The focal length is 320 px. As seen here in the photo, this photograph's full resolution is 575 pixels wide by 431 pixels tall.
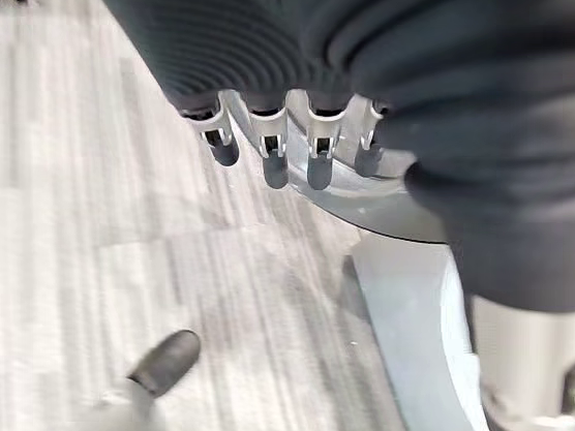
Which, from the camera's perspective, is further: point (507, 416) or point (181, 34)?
point (507, 416)

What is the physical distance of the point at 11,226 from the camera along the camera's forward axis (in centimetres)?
51.9

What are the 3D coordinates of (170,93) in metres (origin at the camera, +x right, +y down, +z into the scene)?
(-0.032, -0.034, 0.093)

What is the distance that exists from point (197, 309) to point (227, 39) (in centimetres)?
53.0

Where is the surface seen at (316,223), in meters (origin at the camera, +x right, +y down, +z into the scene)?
(0.060, 0.017, 0.648)

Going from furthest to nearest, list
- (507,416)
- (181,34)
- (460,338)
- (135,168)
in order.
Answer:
(135,168) → (460,338) → (507,416) → (181,34)

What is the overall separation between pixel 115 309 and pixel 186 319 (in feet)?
0.349

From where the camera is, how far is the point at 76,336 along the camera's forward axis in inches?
19.13

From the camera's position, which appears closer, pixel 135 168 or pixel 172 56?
pixel 172 56

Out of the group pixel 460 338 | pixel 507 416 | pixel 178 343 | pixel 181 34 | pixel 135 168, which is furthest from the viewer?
pixel 135 168

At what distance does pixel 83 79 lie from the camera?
649 millimetres

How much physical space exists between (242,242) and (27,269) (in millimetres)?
321

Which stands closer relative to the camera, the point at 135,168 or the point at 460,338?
the point at 460,338

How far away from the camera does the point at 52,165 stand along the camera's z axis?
0.570 metres

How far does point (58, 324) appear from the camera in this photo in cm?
48.6

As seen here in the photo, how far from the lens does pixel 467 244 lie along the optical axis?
6.7 cm

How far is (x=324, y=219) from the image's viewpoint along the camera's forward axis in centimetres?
65.6

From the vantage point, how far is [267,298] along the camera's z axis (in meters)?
0.573

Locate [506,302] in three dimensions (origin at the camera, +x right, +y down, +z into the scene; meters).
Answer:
(0.049, 0.019, 0.069)

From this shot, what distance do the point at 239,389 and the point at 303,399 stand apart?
0.356ft

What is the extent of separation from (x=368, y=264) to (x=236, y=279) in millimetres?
235

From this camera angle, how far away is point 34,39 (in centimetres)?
65.3

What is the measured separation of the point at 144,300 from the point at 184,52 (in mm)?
529
